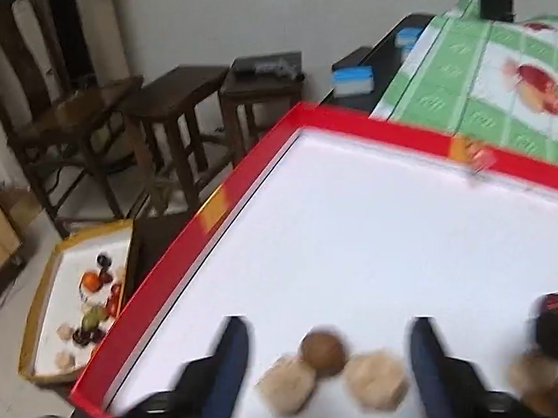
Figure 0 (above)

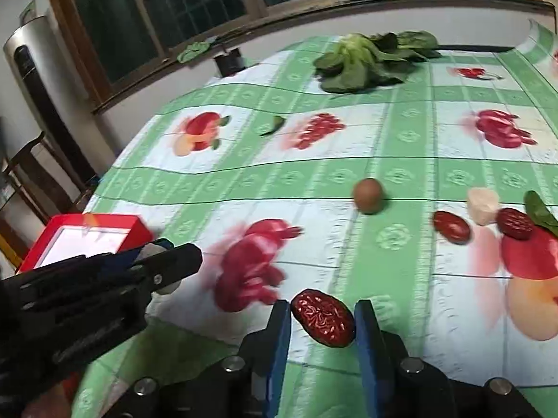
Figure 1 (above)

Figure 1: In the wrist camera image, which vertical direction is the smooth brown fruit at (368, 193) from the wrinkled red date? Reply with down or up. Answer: Up
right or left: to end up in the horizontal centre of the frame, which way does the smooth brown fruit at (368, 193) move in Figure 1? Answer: Left
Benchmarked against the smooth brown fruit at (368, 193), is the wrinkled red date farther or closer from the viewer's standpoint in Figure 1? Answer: Closer
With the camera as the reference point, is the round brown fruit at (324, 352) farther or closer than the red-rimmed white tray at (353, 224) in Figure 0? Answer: Closer
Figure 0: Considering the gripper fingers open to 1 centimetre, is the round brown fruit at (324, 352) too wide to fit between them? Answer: Yep
